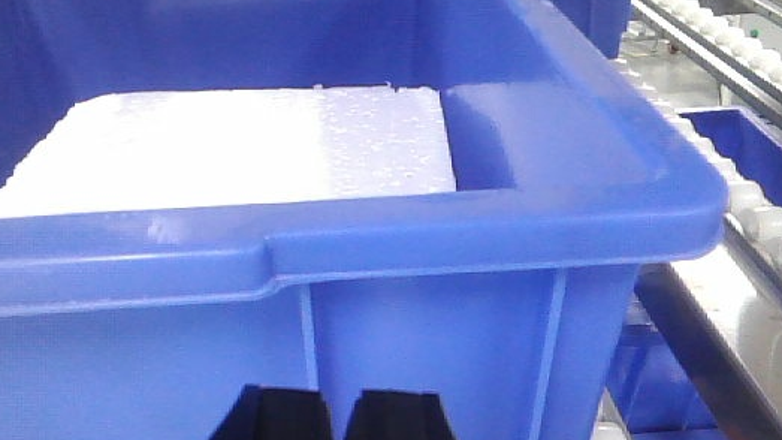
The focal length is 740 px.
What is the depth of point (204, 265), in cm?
15.9
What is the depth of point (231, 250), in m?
0.159
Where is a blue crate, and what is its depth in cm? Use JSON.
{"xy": [232, 328], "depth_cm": 19.6}
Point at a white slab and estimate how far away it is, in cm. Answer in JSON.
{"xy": [232, 154], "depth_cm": 41.7}
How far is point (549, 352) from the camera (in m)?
0.205
